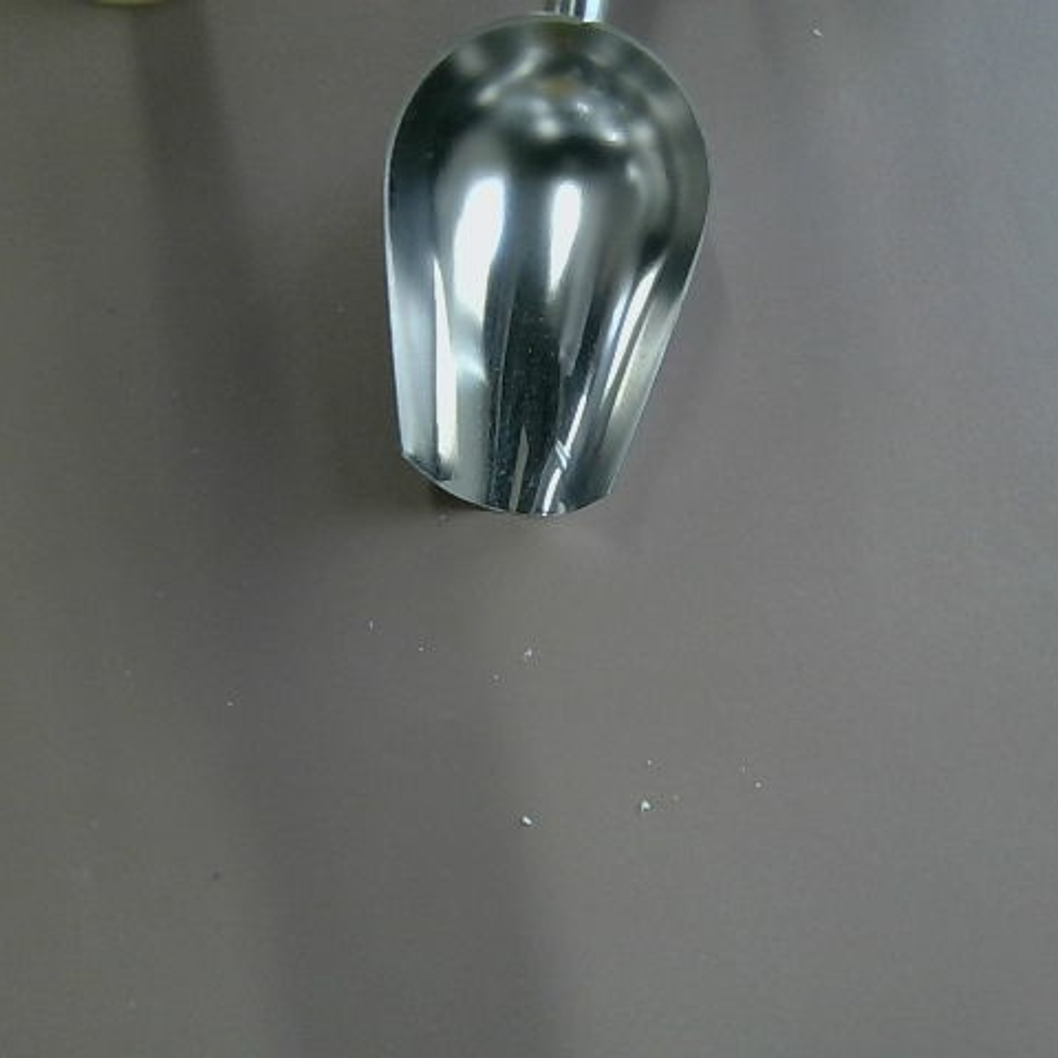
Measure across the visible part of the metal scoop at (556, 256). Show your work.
Real span ≈ 9.1 cm
Edge pixels: (389, 248), (693, 264)
Apparent span = √((693 − 389)² + (264 − 248)²) = 304 px
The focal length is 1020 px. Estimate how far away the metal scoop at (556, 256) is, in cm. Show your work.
Depth = focal length × real span / apparent span = 1020 × 9.1 / 304 = 30.5 cm
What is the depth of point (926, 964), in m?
0.333
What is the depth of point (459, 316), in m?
0.314
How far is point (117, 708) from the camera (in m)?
0.342
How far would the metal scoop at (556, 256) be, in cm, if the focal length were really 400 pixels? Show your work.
Depth = focal length × real span / apparent span = 400 × 9.1 / 304 = 12.0 cm
